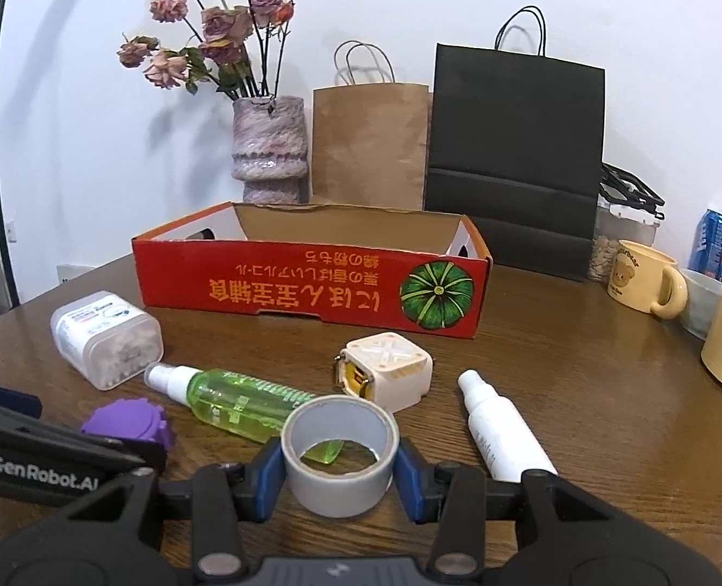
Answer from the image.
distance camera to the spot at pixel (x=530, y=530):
7cm
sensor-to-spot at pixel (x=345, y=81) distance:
63cm
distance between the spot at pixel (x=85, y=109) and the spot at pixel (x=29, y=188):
45cm
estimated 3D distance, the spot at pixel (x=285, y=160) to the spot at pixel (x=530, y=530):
66cm
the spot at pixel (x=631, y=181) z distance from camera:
53cm
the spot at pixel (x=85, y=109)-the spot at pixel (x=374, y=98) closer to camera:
the spot at pixel (x=374, y=98)
